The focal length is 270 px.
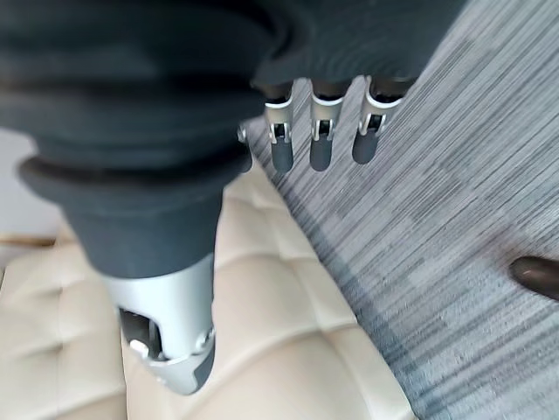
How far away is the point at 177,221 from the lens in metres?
0.058

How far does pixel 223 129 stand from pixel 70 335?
1010mm

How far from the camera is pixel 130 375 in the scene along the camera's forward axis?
2.192 feet

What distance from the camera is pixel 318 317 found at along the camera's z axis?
0.545m

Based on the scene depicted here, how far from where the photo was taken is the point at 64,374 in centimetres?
74.8

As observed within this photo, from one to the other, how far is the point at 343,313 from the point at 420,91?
0.565 m

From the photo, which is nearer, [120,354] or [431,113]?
[431,113]

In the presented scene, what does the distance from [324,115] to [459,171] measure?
59.5cm

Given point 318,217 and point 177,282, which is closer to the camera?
point 177,282

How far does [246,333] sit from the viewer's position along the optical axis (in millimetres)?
449

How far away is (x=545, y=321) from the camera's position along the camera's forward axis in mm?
475

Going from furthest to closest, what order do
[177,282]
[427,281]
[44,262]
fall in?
[44,262] → [427,281] → [177,282]

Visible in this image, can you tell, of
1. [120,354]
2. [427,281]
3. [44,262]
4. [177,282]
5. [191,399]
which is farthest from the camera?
[44,262]

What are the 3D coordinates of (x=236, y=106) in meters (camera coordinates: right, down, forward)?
(-0.007, -0.026, 0.061)

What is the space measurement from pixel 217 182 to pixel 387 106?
10.1 centimetres

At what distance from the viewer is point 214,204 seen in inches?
2.82

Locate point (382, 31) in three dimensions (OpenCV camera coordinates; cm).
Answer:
(2.7, -4.5, 6.4)

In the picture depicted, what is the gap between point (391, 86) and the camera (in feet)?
0.349

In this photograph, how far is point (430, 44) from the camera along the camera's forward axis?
2.80 inches

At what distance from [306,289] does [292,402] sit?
239mm

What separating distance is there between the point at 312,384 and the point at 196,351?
0.363 metres

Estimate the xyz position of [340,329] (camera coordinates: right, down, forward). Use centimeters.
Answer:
(14.7, 21.2, 55.8)

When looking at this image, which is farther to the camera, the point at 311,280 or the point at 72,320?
the point at 72,320
